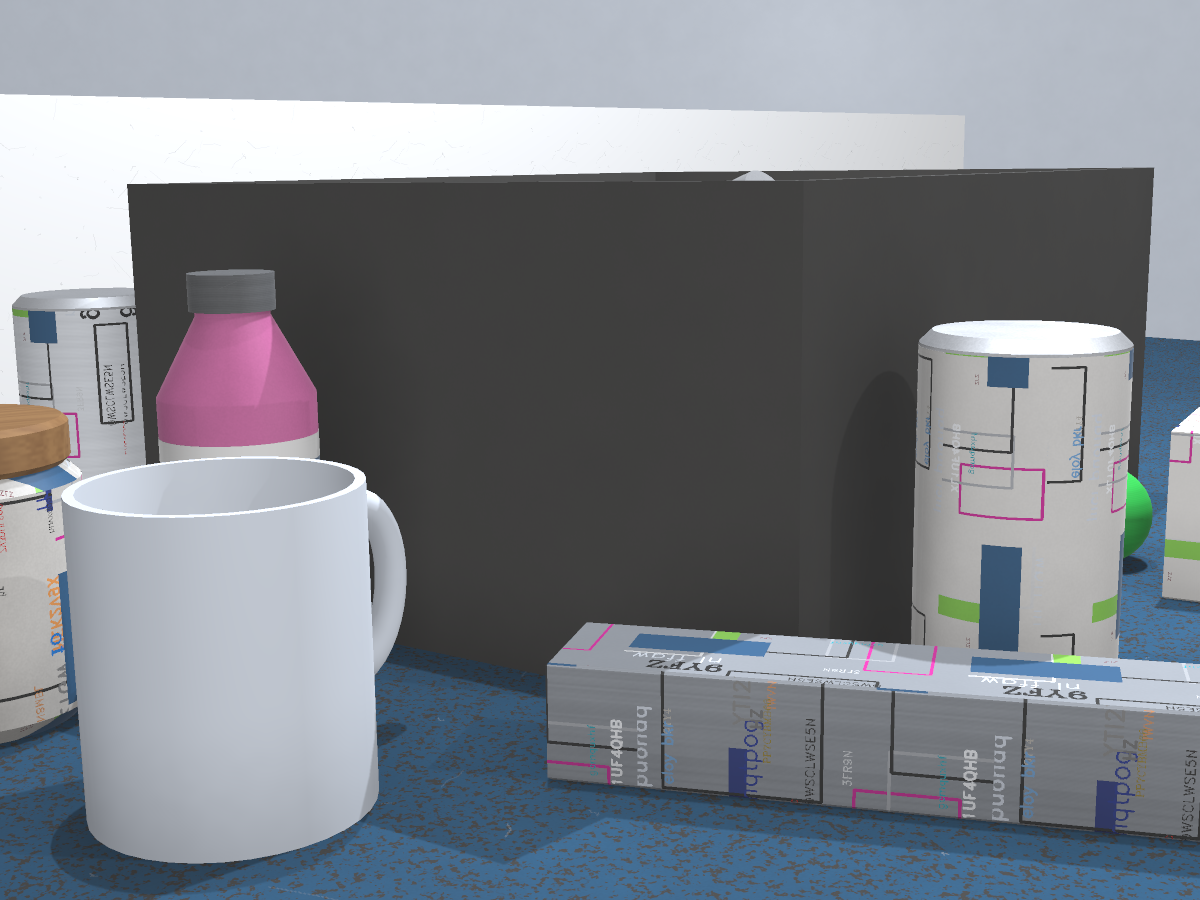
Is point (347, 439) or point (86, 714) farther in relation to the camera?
point (347, 439)

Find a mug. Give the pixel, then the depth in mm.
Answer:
(229, 652), 386 mm

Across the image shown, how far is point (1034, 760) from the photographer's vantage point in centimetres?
40.7

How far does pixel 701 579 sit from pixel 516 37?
3.228 meters

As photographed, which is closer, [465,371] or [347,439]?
[465,371]

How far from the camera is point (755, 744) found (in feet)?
1.400

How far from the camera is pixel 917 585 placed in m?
0.501

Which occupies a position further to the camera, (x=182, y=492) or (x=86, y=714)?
(x=182, y=492)

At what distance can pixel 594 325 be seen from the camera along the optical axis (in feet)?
1.645

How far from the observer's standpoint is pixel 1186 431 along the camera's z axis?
60.5cm

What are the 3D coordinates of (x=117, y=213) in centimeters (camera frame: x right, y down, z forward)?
(-30.6, -15.0, 97.3)

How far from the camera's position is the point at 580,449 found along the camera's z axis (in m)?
0.513

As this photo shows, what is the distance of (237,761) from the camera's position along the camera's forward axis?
0.392 meters

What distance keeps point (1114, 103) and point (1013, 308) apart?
3083mm

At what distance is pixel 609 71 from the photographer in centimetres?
354.9

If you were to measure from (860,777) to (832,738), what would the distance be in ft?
0.043

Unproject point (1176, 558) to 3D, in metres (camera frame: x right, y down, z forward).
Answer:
(0.231, 0.043, 0.615)

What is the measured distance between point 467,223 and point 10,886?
255mm
